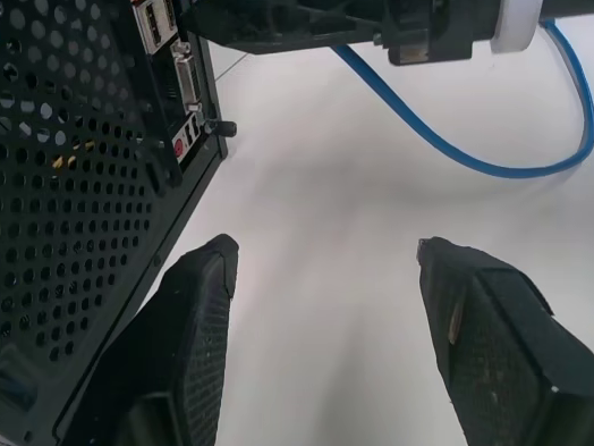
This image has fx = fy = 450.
Question: the depth at pixel x=48, y=196? Answer in a sentence.
Answer: I'd estimate 139mm.

Question: What's the range from the camera to pixel x=171, y=135? Tell me briefly.
Answer: Maybe 208mm.

Question: Estimate depth: pixel x=517, y=183. Tell me briefly.
Answer: Around 242mm.

Question: Give the depth of pixel x=219, y=170 relative to the camera. Answer in a sentence.
Answer: It's 266mm away.

Question: Between pixel x=48, y=196 and pixel x=42, y=199, what's the distance? Answer in a sentence.
Answer: I get 2mm.

Question: Let me check the distance from pixel x=219, y=170 to pixel x=379, y=397. Tell me briefly.
Answer: Somewhere around 157mm.

Question: How far away from the viewer does pixel x=42, y=199 sit? Answer in a sentence.
Answer: That's 137mm.

Question: Pixel x=588, y=133 is how far from the camera? Answer in a sentence.
Answer: It's 267mm away.

